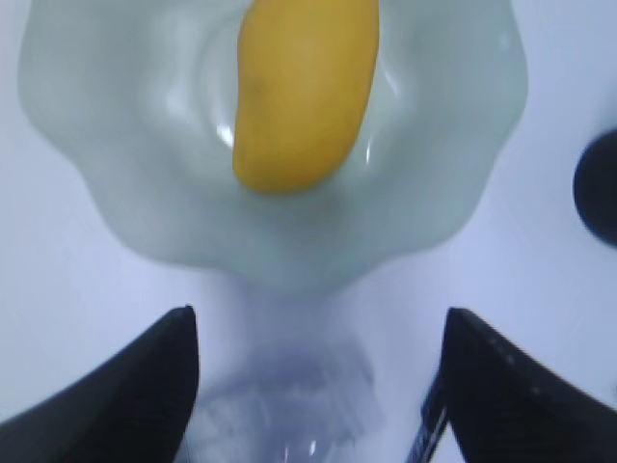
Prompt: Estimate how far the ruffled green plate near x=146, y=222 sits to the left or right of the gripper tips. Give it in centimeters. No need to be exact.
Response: Left 9 centimeters

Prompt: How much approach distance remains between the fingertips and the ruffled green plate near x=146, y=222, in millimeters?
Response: Approx. 121 millimeters

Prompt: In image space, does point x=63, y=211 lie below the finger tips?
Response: Nope

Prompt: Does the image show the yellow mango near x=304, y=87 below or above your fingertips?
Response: Above

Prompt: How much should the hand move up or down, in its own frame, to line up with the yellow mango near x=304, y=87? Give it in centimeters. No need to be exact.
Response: Up 5 centimeters

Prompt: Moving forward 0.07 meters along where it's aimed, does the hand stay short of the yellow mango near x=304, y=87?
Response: Yep

